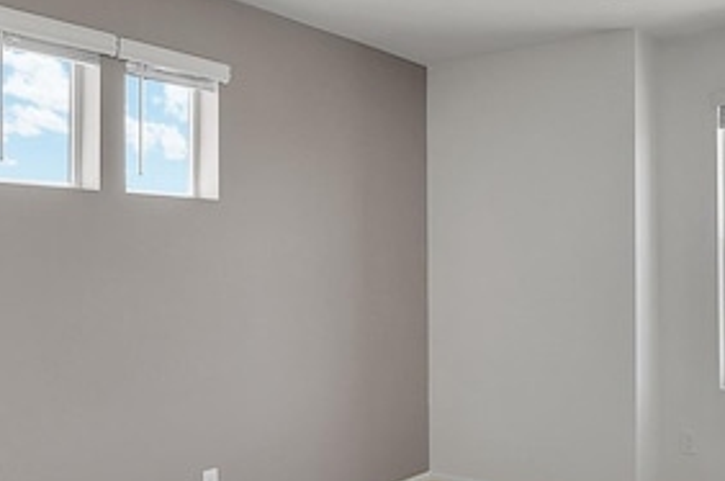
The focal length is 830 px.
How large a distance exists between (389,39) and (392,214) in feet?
3.26

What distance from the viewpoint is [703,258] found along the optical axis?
14.1 ft

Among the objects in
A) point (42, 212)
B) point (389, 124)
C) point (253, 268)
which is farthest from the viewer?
point (389, 124)

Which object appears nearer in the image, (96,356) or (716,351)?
(96,356)

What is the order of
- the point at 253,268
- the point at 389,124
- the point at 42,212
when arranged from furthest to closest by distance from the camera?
the point at 389,124 → the point at 253,268 → the point at 42,212

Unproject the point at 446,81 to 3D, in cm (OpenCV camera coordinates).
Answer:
(53, -97, 510)

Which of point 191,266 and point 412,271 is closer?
point 191,266

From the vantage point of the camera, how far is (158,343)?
3679 mm

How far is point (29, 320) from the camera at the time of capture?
10.7 feet

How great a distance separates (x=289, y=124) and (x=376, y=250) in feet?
3.07

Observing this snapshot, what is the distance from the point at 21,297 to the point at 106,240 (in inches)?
16.4

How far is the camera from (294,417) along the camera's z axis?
4.27 meters

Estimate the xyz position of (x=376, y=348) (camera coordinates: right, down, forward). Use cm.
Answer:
(10, 63, 478)

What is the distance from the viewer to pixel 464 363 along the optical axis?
499 cm

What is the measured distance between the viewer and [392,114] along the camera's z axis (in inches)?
195

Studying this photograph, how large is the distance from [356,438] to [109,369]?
160 centimetres

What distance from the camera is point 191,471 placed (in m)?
3.77

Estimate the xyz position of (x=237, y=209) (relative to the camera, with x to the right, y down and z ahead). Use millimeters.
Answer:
(-573, -141, 4035)

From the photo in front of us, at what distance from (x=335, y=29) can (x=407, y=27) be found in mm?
390

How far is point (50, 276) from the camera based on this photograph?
131 inches

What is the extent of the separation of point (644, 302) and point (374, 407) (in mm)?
1625

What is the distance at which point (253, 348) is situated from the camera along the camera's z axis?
4.09 meters
